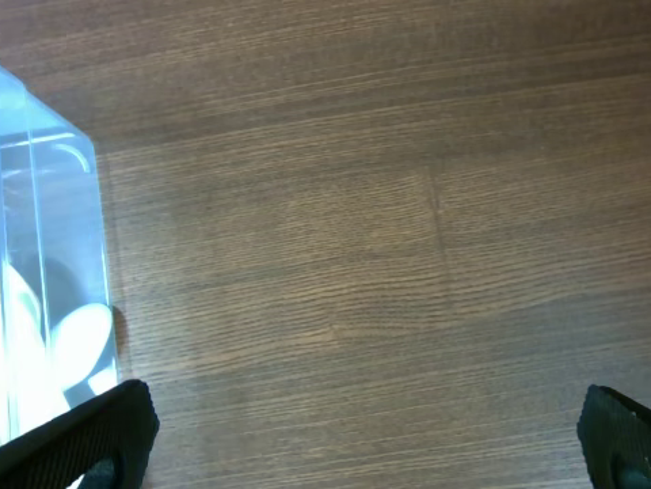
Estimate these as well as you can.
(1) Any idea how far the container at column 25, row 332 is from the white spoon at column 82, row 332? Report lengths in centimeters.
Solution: Around 2.7 centimeters.
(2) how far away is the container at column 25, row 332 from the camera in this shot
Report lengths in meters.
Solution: Estimated at 0.242 meters.
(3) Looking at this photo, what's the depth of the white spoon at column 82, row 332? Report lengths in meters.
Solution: Looks like 0.254 meters.
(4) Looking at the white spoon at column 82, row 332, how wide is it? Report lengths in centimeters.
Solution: Roughly 3.0 centimeters.
